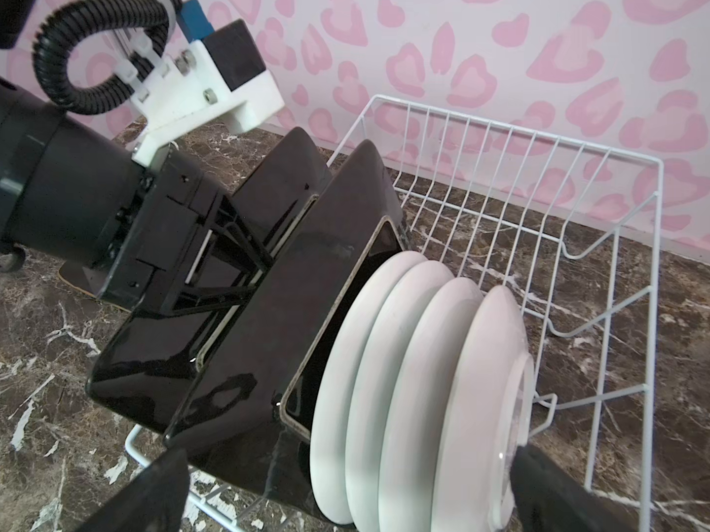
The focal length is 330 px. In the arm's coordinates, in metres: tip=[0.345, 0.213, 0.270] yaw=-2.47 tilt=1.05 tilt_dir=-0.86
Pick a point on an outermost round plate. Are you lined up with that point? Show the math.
Outermost round plate: at (332, 407)
Where the gripper would land, going straight down: (358, 485)
Gap right in the image ≈ -0.011 m
Gap up in the image ≈ 0.031 m
Image right, in the arm's axes = (cos(yaw), sin(yaw)) = (cos(-2.47), sin(-2.47)) = (-0.783, -0.622)
Image up, in the arm's axes = (-sin(yaw), cos(yaw)) = (0.622, -0.783)
Move = gap right × image right + gap up × image up = -0.011 × (-0.783, -0.622) + 0.031 × (0.622, -0.783) = (0.028, -0.017) m
Target = tip + move = (0.345, 0.213) + (0.028, -0.017) = (0.373, 0.196) m
Length of the move = √(0.028² + (-0.017)²) = 0.033 m
Lined up (within 0.02 m)? 0.033 ≥ 0.02, so no
